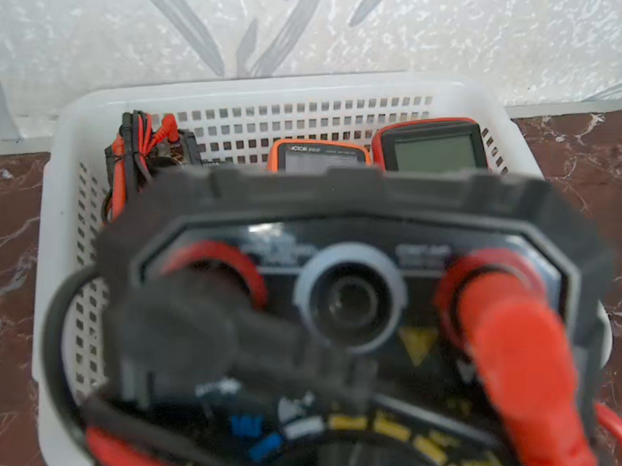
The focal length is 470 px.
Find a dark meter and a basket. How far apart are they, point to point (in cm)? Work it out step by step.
Dark meter: at (430, 143), depth ≈ 36.2 cm
Basket: at (240, 114), depth ≈ 38.3 cm
Difference in the image plane ≈ 15.4 cm
Depth difference = 38.3 − 36.2 = 2.1 cm
Distance = √(difference in the image plane² + depth difference²) = √(15.4² + 2.1²) = 15.5 cm
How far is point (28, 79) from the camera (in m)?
0.42
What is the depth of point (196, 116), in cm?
37.4
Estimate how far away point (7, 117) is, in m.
0.45
